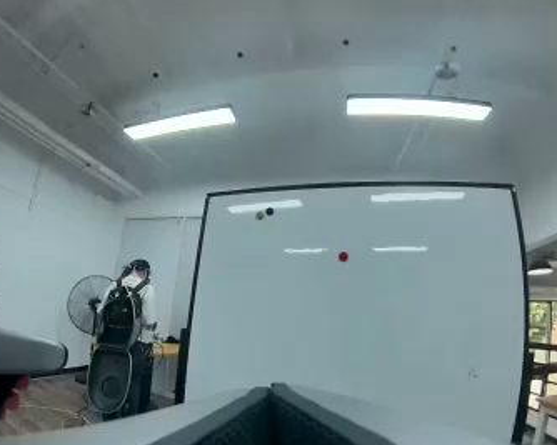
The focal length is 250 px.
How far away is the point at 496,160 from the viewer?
2815 millimetres

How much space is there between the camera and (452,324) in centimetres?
64.0

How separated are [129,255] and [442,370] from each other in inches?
147.40

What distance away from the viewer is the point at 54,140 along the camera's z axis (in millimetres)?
2083

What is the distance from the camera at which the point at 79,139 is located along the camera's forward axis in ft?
8.67

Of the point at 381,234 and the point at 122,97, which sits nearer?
the point at 381,234

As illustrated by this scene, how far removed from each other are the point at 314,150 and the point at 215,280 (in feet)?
9.13

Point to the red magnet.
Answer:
[342,255]

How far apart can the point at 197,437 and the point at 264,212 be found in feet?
2.92

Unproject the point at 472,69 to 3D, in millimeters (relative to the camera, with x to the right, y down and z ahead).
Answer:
(1952, -1614, 2062)

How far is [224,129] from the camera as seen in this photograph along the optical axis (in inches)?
122.65

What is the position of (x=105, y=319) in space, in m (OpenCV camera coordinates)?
(-1.279, 0.683, 1.539)

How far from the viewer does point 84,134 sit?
2661 millimetres

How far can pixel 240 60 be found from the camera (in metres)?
2.48

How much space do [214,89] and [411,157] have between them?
254.4cm

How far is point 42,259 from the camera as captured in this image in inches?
90.35

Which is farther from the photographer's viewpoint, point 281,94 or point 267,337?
point 281,94

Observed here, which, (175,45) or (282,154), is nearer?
(175,45)
